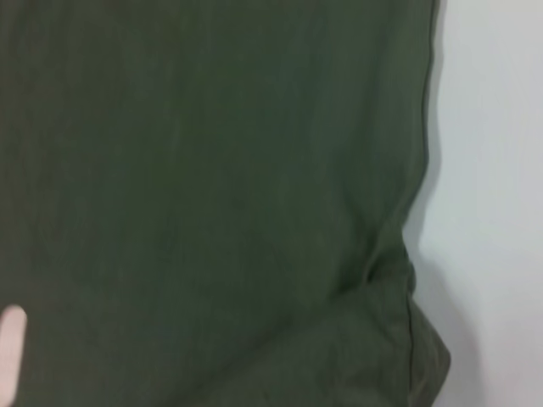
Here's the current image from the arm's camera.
Pixel (228, 56) is more remote from the camera than pixel (417, 328) by 60 millimeters.
In camera coordinates, pixel (334, 381) has a depth of 221 millimeters.
In this photo, of pixel (160, 264) and pixel (82, 60), the one closer to the camera is pixel (160, 264).
From pixel (228, 56) to pixel (160, 264) it is 119 millimeters.
The distance between the lens and pixel (167, 211) is 259 millimeters.
Along the camera's viewing axis, pixel (79, 209) is 267 millimeters out.
Pixel (82, 60) and pixel (334, 381) are 221 millimeters apart.
